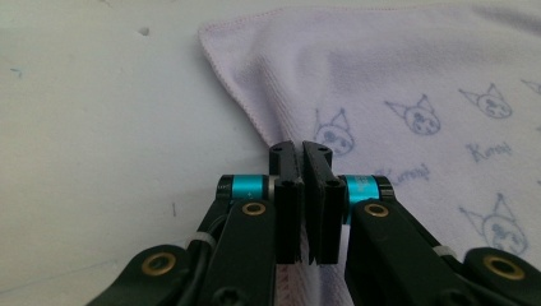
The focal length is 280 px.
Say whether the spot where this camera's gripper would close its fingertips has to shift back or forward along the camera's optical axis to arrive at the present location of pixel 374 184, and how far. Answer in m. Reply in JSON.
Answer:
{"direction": "back", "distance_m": 0.032}

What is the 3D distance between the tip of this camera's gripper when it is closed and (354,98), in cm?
4.9

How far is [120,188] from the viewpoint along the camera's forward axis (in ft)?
0.331

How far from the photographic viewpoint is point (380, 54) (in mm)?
158

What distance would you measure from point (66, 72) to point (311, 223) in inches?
4.98

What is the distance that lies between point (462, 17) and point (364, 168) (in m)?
0.176

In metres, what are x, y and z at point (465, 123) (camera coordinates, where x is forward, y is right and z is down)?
(0.147, 0.105, -0.015)

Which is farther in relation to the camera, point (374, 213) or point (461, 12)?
point (461, 12)

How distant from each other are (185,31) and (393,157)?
0.411 feet

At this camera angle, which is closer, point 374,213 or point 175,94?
point 374,213

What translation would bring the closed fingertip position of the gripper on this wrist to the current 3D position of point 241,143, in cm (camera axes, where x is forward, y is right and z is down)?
(0.7, -2.3, -1.0)

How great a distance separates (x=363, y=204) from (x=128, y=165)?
0.086 metres

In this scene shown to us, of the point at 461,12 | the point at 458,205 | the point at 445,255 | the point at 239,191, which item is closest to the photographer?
the point at 445,255

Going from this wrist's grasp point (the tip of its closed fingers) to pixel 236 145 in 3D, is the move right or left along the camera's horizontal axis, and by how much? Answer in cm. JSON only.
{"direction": "left", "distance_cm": 2.5}

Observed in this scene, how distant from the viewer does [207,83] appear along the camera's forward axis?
134 mm

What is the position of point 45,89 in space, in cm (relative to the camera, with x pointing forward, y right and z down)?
(11.7, -9.6, -2.7)

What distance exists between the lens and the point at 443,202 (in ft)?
0.335

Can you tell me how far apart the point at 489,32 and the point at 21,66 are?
11.03 inches

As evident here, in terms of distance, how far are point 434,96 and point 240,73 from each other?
10.7 centimetres

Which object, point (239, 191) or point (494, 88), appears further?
point (494, 88)

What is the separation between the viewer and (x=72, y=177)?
0.100m

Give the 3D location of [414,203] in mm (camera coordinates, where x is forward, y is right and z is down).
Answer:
(99, 52, 18)

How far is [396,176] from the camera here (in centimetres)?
10.5

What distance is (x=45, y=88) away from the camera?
0.386 ft

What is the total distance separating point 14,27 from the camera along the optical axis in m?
0.133

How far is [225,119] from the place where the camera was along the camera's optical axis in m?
0.125

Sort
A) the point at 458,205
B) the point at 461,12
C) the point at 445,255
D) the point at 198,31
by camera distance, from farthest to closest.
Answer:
1. the point at 461,12
2. the point at 198,31
3. the point at 458,205
4. the point at 445,255
